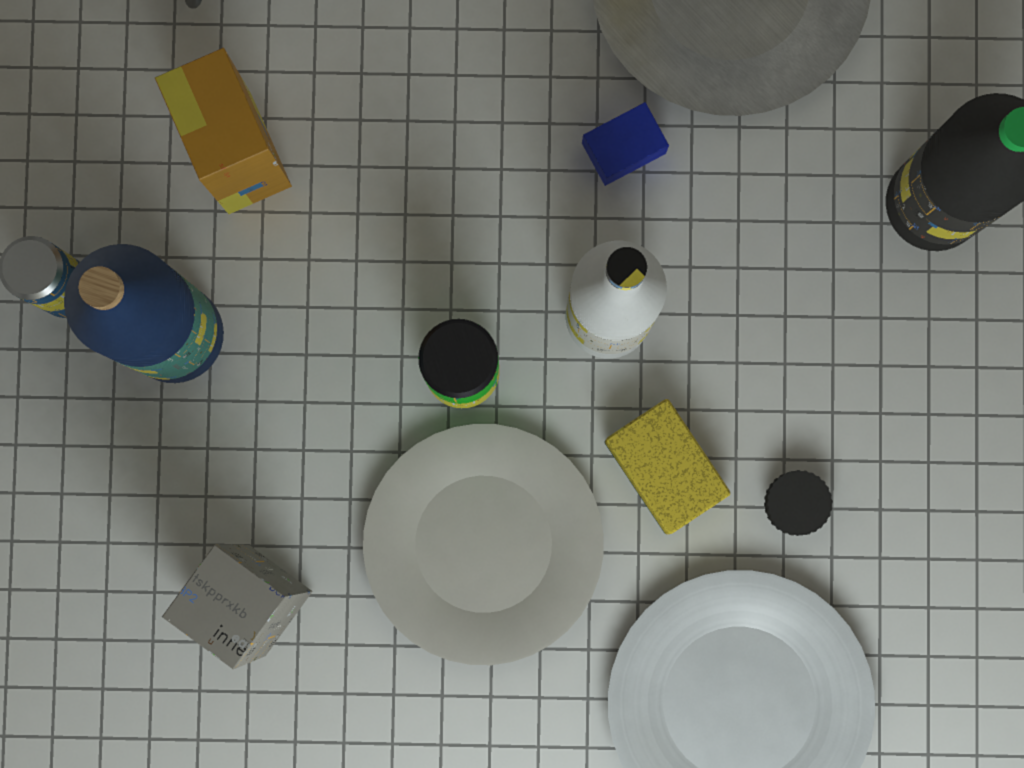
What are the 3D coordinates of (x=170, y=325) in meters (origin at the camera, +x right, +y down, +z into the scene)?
(-0.262, -0.045, 1.500)

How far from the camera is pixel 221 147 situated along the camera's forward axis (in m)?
1.583

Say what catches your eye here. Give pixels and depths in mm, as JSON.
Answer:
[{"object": "bottle", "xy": [614, 298], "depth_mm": 1497}, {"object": "box", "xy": [237, 604], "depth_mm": 1519}]

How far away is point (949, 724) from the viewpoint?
1.703 m

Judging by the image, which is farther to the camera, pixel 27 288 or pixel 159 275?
pixel 27 288

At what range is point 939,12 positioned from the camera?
5.762 ft

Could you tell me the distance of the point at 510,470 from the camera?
1.716 metres

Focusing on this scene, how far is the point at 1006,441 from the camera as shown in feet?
5.655

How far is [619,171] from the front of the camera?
1707 millimetres

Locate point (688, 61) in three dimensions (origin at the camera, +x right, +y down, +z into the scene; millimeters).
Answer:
(158, -288, 1746)

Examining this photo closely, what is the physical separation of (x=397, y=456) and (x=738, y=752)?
39.3 centimetres

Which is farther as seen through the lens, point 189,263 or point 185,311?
point 189,263

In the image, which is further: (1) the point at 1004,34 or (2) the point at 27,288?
(1) the point at 1004,34

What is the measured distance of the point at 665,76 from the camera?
1.739 metres

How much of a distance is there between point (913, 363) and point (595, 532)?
32.0cm

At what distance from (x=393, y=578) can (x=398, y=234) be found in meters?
0.305

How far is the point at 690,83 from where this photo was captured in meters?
1.739

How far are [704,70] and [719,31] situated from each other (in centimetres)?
4.0
